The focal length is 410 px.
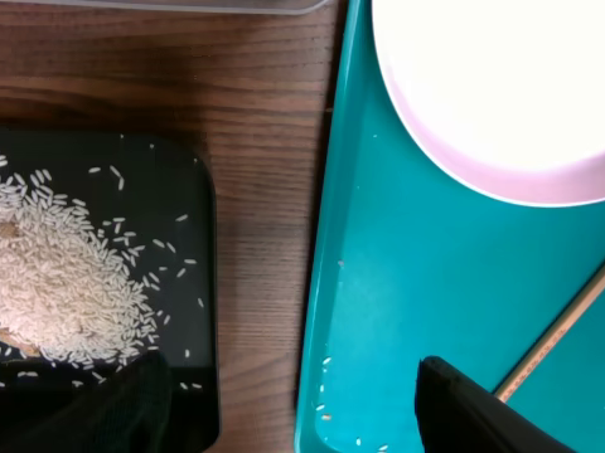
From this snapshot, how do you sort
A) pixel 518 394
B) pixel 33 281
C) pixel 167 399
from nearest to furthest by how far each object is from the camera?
pixel 167 399
pixel 33 281
pixel 518 394

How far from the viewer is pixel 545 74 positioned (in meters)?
0.188

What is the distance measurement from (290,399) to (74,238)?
0.169 meters

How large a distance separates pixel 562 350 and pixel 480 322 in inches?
2.50

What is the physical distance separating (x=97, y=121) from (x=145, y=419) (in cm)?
15.6

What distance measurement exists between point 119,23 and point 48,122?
0.058 meters

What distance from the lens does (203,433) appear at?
0.774ft

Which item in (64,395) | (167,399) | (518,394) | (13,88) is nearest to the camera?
(167,399)

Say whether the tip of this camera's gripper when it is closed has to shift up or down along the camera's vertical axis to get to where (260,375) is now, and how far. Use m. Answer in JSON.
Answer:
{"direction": "down", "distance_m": 0.063}

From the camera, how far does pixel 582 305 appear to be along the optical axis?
24.4cm

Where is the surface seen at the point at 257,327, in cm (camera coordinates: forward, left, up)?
(24.8, 2.7, -6.1)

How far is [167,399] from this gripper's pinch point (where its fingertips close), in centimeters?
3.0

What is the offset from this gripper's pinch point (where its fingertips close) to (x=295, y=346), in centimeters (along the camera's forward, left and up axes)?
(16.1, 0.2, -4.1)

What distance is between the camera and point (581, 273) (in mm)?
239

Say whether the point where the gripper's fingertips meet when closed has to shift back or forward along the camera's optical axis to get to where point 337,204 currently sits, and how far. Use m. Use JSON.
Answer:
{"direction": "forward", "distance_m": 0.116}

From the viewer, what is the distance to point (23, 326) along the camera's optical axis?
0.756 feet

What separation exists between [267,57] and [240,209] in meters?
0.076

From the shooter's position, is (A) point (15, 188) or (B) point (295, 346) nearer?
(A) point (15, 188)

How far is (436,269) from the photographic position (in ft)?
0.764

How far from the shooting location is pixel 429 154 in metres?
0.186

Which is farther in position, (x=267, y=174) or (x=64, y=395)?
(x=64, y=395)

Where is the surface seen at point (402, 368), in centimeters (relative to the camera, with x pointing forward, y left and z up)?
(26.3, -6.4, -9.1)

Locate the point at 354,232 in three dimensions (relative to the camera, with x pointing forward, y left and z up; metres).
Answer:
(0.221, -0.028, -0.003)

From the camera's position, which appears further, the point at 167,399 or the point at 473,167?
the point at 473,167

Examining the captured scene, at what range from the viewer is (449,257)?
23.0cm

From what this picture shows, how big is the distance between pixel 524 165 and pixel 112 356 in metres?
0.254

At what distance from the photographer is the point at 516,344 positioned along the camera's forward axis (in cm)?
26.0
